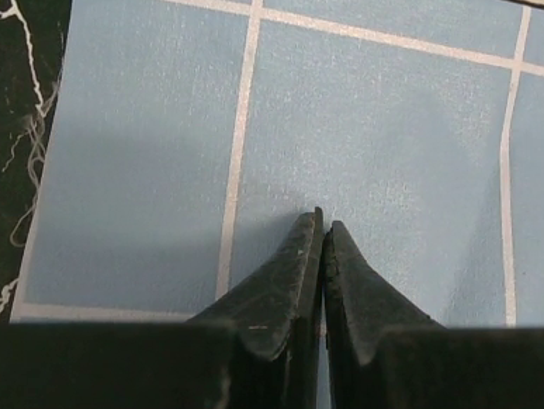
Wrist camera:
The spot at pixel (287,322) is at a depth of 8 cm.
The camera is separated from the spot at pixel (218,179) by 15 cm.
Straight-line distance, the spot at pixel (63,190) to the spot at pixel (103,93): 3 cm.
